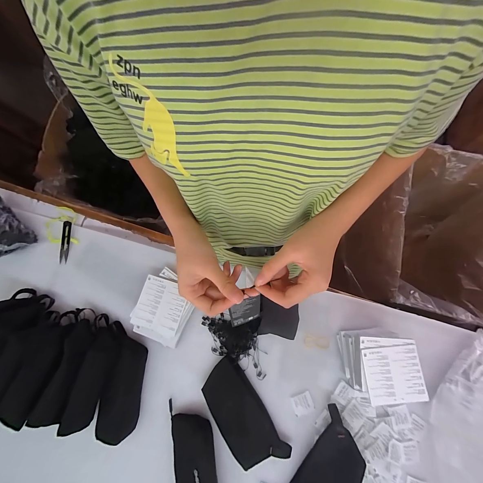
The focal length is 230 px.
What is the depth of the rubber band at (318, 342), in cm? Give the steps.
Edges: (303, 340), (329, 343)
Actual size across the line of sight ~ 5.7 cm
Size in pixels = sqrt((329 - 303)**2 + (343 - 340)**2) = 26 px
Depth = focal length * actual size / size in pixels = 230 * 5.7 / 26 = 50.4 cm
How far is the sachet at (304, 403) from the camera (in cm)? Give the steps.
Edges: (298, 393), (306, 414)
Actual size across the line of sight ~ 4.6 cm
Size in pixels = sqrt((306 - 298)**2 + (414 - 393)**2) = 22 px
Depth = focal length * actual size / size in pixels = 230 * 4.6 / 22 = 48.1 cm
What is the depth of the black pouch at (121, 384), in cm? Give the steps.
Edges: (130, 337), (113, 445)
Actual size across the line of sight ~ 22.7 cm
Size in pixels = sqrt((130 - 113)**2 + (445 - 337)**2) = 109 px
Depth = focal length * actual size / size in pixels = 230 * 22.7 / 109 = 47.9 cm
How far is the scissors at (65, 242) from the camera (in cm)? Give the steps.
Edges: (66, 220), (61, 263)
Actual size across the line of sight ~ 10.3 cm
Size in pixels = sqrt((66 - 61)**2 + (263 - 220)**2) = 43 px
Depth = focal length * actual size / size in pixels = 230 * 10.3 / 43 = 55.1 cm
